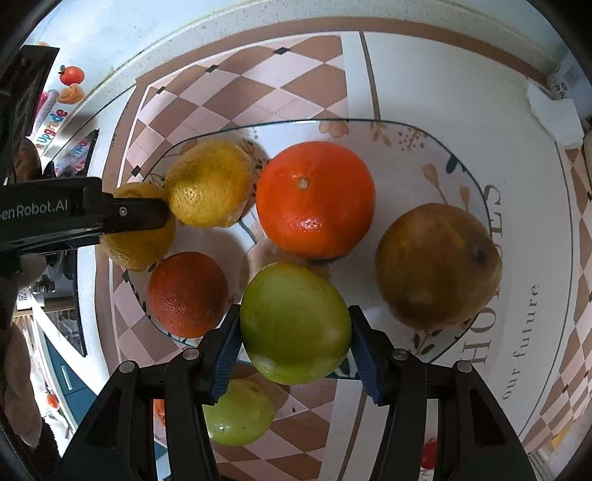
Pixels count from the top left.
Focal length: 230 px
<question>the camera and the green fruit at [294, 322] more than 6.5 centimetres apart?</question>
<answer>yes</answer>
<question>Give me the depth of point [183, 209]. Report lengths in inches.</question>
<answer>4.7</answer>
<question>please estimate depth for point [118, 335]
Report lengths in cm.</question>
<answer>21.0</answer>
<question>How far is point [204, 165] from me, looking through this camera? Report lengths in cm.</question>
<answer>11.2</answer>
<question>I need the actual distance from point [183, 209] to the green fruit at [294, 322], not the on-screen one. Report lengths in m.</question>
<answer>0.089</answer>
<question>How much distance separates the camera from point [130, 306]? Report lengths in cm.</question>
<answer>20.1</answer>
